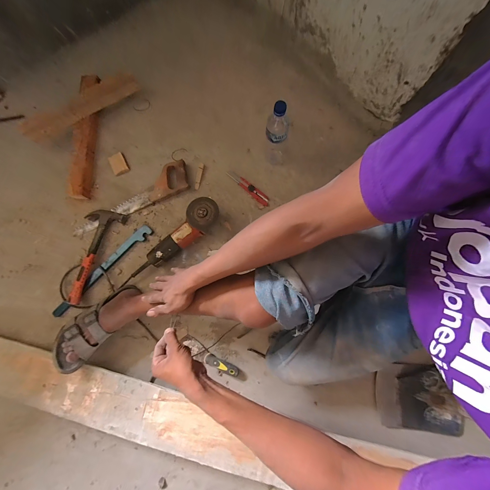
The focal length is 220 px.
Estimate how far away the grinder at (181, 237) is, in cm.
69.6
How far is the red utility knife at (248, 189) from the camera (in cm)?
76.8
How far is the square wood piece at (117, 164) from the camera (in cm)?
78.8
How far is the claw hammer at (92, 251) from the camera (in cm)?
72.5
